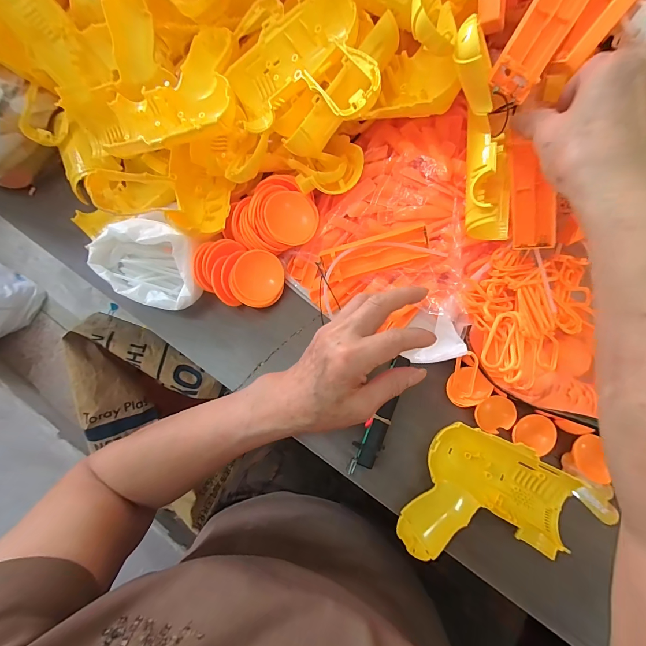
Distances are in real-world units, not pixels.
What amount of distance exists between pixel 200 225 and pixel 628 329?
379mm

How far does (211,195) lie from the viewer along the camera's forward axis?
36.6 centimetres

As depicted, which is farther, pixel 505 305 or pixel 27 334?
pixel 27 334

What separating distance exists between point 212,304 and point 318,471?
0.871ft

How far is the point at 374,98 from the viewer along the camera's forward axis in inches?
9.67

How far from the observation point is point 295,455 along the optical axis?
0.45 metres

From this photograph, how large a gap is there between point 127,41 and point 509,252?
1.488ft

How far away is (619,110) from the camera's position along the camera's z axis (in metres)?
0.18

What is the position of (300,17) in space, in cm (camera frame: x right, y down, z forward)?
(-1.9, -26.6, 28.1)

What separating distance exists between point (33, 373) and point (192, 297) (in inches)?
44.21

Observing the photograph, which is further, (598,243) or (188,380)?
(188,380)

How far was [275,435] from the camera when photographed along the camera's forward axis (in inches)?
9.61

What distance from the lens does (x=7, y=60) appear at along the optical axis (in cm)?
37.1

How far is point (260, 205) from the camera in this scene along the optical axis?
335 mm

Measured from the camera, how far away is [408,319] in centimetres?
36.5

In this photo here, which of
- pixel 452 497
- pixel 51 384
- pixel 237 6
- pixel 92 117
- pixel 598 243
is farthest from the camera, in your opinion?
pixel 51 384

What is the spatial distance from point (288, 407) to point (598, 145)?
0.25m

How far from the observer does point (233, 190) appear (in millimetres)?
368

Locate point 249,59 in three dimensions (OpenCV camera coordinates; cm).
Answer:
(-7.0, -25.0, 30.6)

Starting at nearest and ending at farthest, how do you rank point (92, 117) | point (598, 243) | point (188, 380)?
point (598, 243)
point (92, 117)
point (188, 380)

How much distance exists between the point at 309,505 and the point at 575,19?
50.5cm

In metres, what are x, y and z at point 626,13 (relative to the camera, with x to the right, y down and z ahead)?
(0.211, -0.216, 0.225)

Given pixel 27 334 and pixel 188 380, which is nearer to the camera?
pixel 188 380
